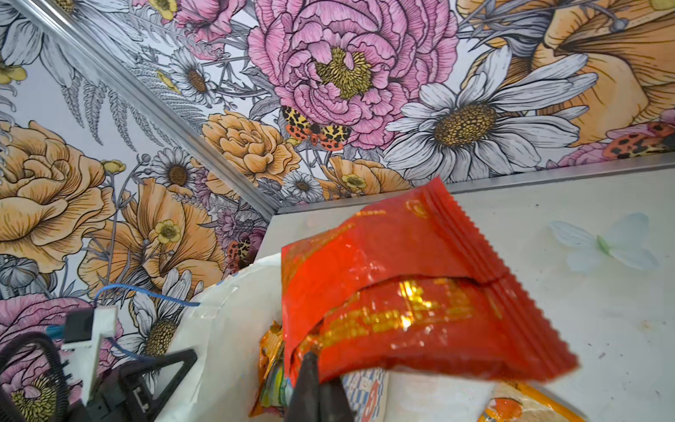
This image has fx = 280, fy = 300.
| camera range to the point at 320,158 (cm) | 69.9 |
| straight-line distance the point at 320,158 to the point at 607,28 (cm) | 50.2 |
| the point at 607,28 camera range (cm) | 36.1 |
